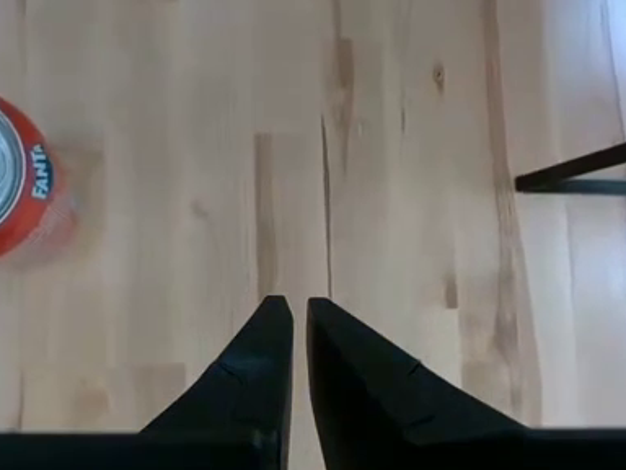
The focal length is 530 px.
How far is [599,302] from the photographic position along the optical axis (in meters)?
0.384

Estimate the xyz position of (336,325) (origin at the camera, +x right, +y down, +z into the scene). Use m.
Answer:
(0.004, 0.015, 0.091)

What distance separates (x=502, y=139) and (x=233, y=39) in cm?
19.1

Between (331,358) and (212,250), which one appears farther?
(212,250)

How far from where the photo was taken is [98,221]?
0.288 metres

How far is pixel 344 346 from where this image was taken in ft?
0.270

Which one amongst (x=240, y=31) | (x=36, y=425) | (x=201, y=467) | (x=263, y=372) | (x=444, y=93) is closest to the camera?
(x=201, y=467)

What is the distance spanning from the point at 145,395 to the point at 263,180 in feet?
0.463

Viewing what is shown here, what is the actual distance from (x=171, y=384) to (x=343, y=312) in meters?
0.226

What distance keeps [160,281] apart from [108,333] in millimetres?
40

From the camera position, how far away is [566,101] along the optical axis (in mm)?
390

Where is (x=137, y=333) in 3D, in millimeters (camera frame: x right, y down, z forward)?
(-99, 55, 290)

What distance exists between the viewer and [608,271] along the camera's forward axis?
0.388 m

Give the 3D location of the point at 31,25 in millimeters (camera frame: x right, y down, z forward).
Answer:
(-160, -120, 286)

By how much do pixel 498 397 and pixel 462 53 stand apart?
0.749 ft

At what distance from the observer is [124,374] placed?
28.6cm

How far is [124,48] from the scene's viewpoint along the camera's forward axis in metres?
0.301

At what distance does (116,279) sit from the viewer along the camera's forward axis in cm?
28.9

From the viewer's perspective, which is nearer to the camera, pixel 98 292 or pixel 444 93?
pixel 98 292

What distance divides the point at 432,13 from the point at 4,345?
335mm

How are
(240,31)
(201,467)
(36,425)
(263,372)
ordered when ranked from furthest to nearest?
(240,31), (36,425), (263,372), (201,467)

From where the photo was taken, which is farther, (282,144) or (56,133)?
(282,144)

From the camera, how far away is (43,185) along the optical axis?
18.2 cm
